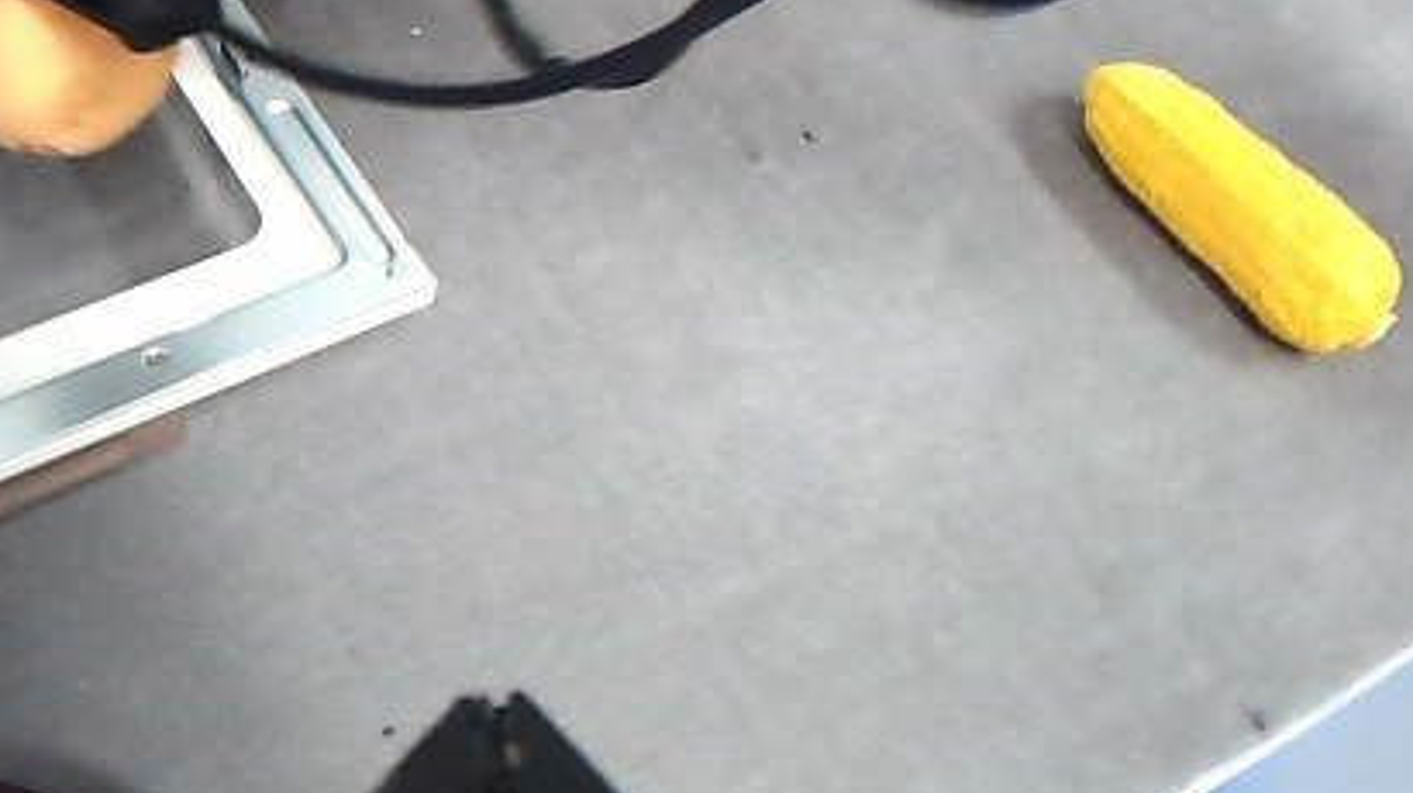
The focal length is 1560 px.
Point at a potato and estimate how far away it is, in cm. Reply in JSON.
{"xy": [39, 81], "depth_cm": 37.1}
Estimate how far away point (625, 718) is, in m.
0.463
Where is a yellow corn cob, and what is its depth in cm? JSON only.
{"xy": [1242, 205], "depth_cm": 54.4}
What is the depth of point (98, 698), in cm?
44.4
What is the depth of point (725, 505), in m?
0.502
